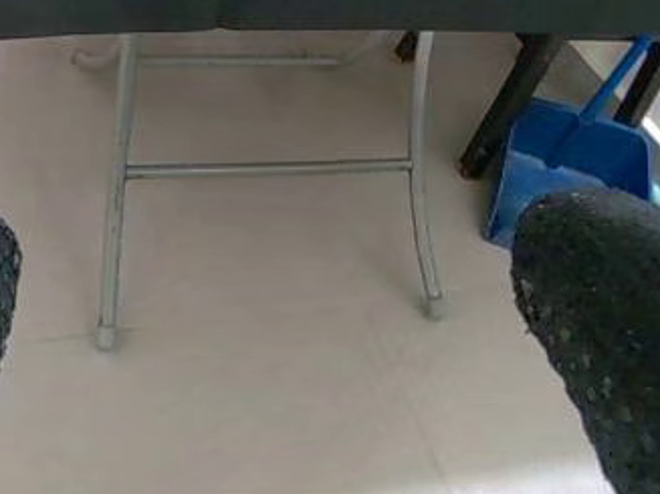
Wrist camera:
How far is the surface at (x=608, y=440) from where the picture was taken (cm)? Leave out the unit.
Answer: 8.9
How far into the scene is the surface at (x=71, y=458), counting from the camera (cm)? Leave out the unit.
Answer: 88.0
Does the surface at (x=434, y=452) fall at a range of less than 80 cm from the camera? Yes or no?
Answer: No.
